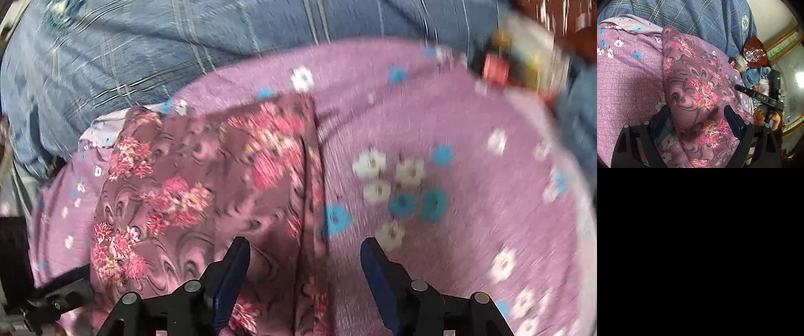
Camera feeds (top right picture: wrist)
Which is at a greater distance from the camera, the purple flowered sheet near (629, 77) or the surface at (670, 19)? surface at (670, 19)
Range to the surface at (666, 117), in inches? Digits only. 3.7
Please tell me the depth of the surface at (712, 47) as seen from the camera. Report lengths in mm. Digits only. 325
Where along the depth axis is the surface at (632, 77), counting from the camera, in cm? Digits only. 9.8
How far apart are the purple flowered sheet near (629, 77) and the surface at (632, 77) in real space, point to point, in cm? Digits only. 0.5
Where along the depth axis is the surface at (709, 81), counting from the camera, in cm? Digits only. 16.0
